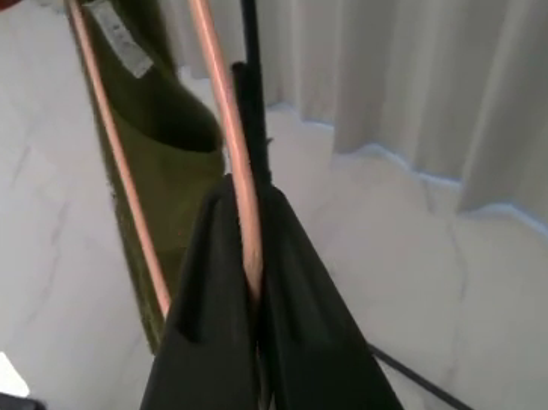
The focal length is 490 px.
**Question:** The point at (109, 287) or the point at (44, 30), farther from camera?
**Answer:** the point at (44, 30)

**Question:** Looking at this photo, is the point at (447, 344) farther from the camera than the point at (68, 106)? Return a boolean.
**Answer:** false

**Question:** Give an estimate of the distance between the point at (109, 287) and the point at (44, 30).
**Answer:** around 1.76 meters

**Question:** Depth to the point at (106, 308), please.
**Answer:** around 1.31 meters

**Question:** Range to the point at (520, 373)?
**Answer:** around 1.14 meters

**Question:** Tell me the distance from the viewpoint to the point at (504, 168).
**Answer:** around 1.33 meters

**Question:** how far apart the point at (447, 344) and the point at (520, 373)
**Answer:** around 0.15 meters

